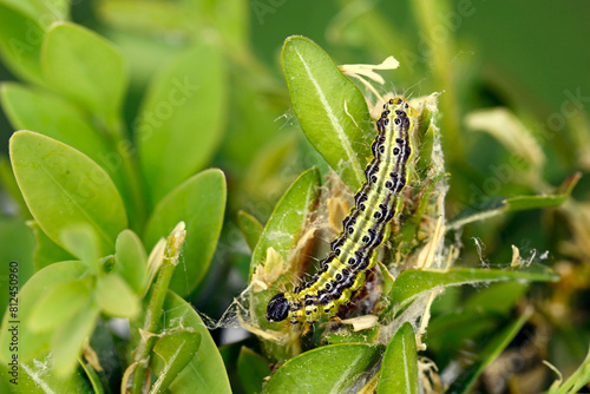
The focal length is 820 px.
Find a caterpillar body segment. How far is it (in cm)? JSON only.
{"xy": [356, 225], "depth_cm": 10.2}
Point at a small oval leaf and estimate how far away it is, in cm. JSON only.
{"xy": [182, 119], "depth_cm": 12.3}
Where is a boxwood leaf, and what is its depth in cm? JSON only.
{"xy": [457, 277], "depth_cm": 8.7}
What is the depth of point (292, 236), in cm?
9.9
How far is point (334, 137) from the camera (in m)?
0.099
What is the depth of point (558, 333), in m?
0.136
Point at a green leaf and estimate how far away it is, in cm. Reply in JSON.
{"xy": [282, 248], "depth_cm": 9.9}
